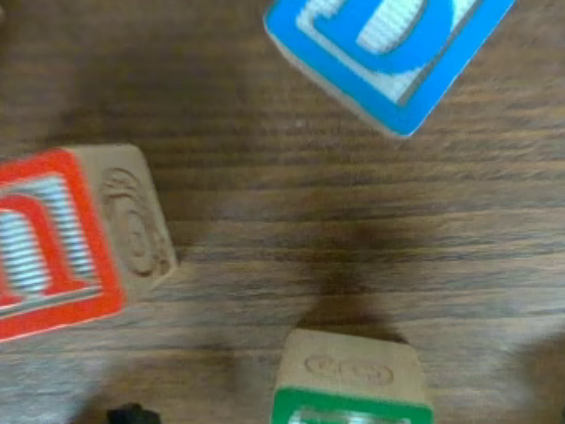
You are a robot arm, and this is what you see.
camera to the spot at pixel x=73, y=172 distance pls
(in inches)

about 3.9 inches

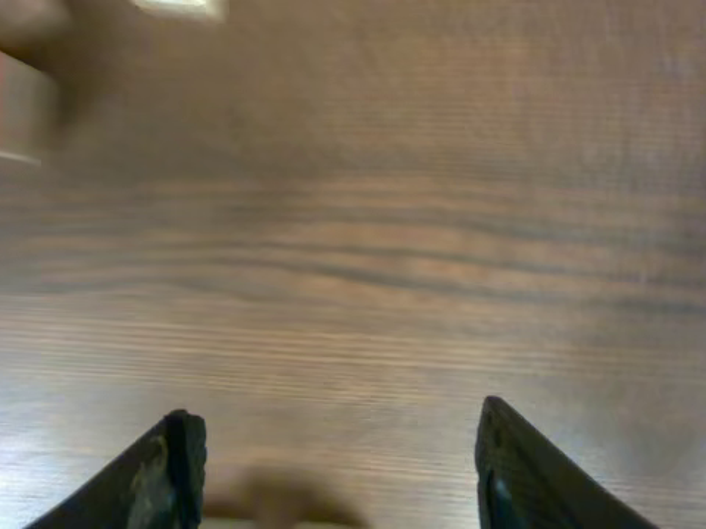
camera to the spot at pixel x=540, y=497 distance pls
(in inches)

about 2.6 inches

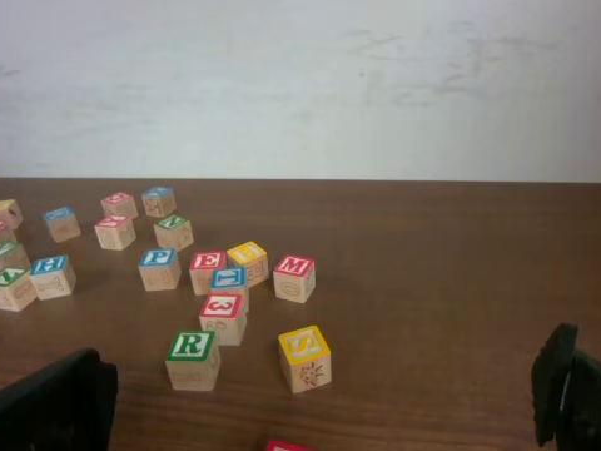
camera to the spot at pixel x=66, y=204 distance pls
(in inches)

about 23.6 inches

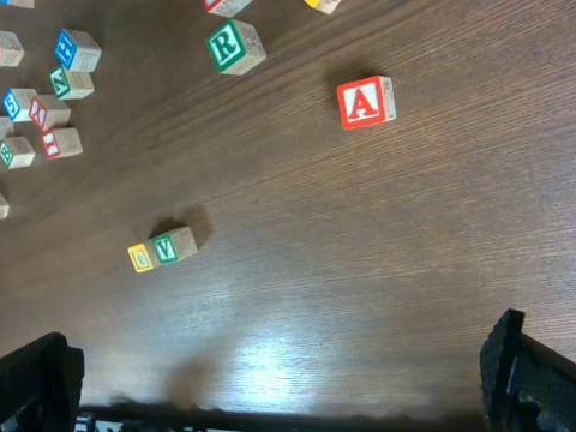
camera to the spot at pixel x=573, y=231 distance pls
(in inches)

about 10.2 inches

